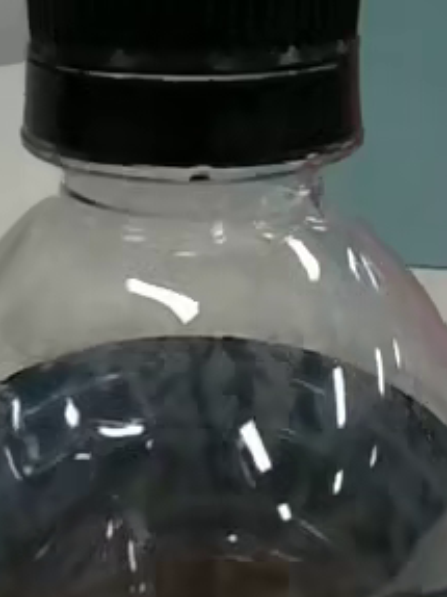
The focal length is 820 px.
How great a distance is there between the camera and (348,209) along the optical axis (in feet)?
1.50

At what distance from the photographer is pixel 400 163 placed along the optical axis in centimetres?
42.7

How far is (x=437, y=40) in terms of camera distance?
0.39 metres

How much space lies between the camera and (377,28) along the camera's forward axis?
0.41 m

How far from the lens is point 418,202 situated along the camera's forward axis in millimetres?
432

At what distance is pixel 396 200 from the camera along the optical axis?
43.7cm

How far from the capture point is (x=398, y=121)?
418 millimetres

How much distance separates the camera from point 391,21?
0.40 meters
